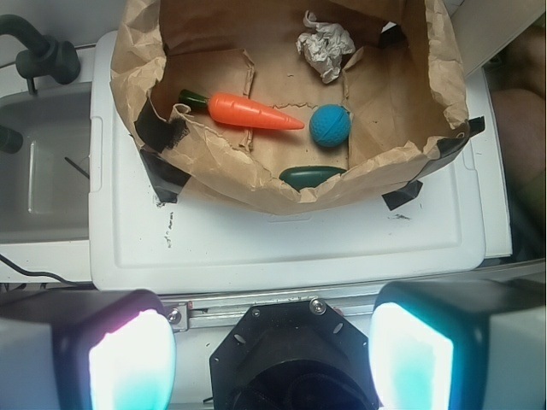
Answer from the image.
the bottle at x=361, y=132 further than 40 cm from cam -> There isn't a bottle in this view.
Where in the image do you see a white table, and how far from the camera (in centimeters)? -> x=282, y=243, 28 cm
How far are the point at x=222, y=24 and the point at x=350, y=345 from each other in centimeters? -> ~33 cm
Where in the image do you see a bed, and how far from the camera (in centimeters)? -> The camera can't see the bed from here.
